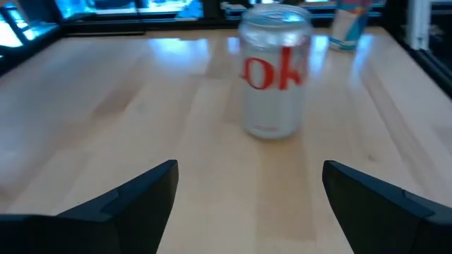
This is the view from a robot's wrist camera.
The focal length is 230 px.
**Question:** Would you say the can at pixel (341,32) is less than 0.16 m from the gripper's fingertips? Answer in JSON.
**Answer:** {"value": false}

